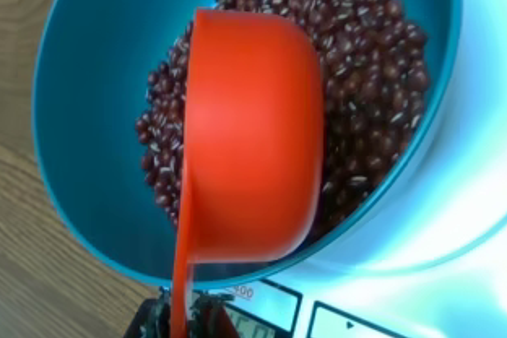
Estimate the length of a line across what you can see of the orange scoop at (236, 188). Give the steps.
Physical span ≈ 2.9 cm
Edges: (183, 184), (317, 194)
Span in pixels = sqrt((317 - 183)^2 + (194 - 184)^2) = 134 px
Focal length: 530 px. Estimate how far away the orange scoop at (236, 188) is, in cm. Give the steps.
Distance from the camera = focal length * physical span / span in pixels = 530 * 2.9 / 134 = 11.5 cm
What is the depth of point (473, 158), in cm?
18.8
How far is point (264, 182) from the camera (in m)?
0.107
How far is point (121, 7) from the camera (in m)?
0.243
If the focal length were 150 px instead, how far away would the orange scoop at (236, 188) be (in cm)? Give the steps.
Distance from the camera = focal length * physical span / span in pixels = 150 * 2.9 / 134 = 3.2 cm
